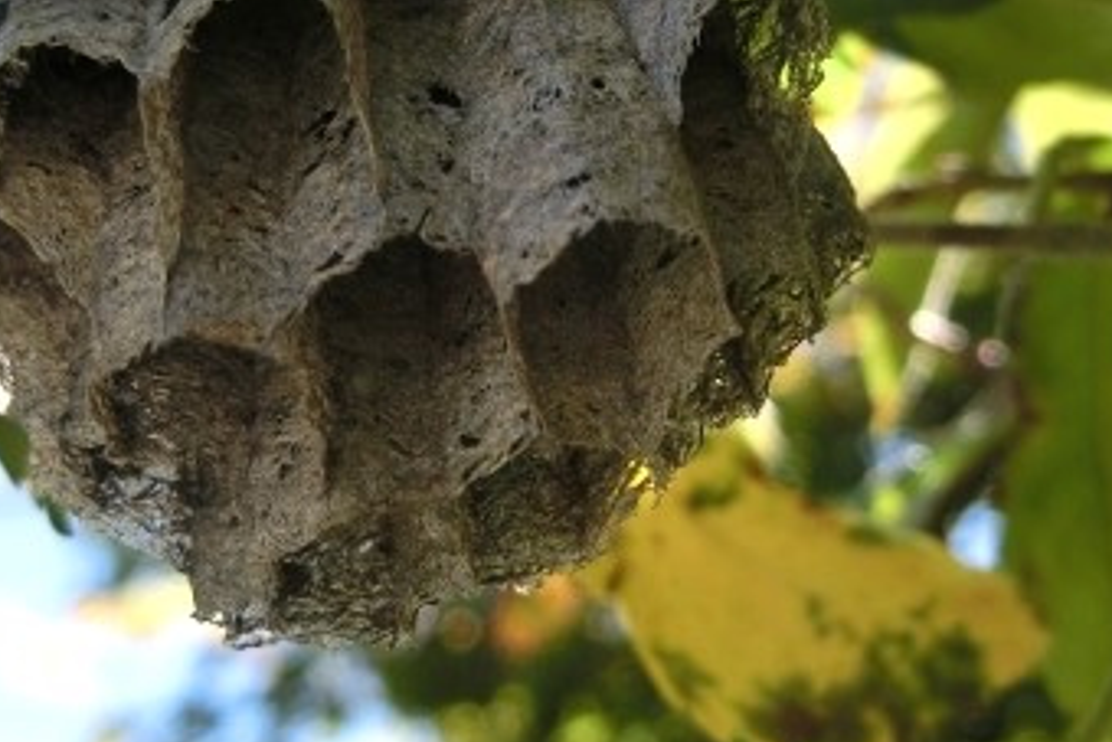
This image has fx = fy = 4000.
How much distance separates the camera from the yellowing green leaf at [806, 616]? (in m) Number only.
0.176
